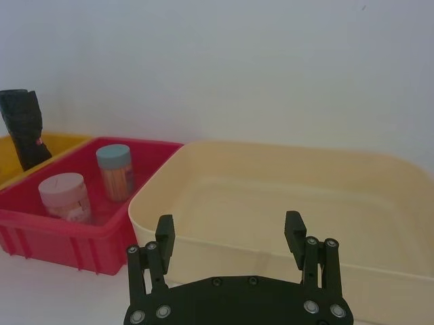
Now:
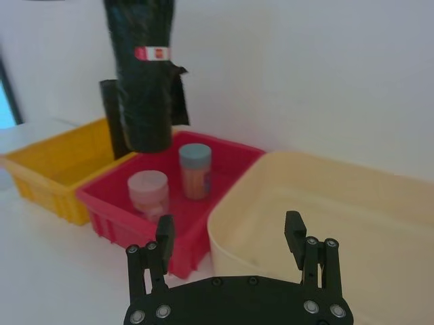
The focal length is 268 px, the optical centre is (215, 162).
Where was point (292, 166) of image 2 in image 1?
[210, 154]
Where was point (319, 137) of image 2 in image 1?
[229, 123]
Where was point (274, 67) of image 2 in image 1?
[179, 62]
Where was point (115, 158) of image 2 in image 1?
[24, 170]
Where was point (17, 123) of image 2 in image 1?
out of view
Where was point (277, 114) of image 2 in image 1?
[189, 107]
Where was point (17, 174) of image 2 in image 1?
out of view
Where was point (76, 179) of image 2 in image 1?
out of view
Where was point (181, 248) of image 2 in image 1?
[103, 240]
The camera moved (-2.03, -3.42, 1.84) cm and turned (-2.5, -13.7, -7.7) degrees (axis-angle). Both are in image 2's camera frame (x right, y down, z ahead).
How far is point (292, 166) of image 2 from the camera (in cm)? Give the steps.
Match in image 1: (210, 154)
Lens distortion: small
Corrected for the turn = (210, 154) rotated by (2.5, 13.7, 7.7) degrees = (277, 146)
Disparity in y = 146 - 166 = -20 px
Pixels from centre = 146 - 162 = -16 px
Depth = (focal length × move down - pixels from centre × move ahead) / disparity = (268 × (-3.42) - (-16) × 1.84) / (-20) = (-916.56 - (-29.44)) / (-20) = -887.12 / (-20) = 44.4 cm
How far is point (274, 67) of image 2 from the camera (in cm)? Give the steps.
Match in image 1: (179, 62)
Lens distortion: small
Corrected for the turn = (179, 62) rotated by (2.5, 13.7, 7.7) degrees = (258, 48)
Disparity in y = 48 - 67 = -19 px
Pixels from centre = 48 - 162 = -114 px
Depth = (focal length × move down - pixels from centre × move ahead) / disparity = (268 × (-3.42) - (-114) × 1.84) / (-19) = (-916.56 - (-209.76)) / (-19) = -706.8 / (-19) = 37.2 cm
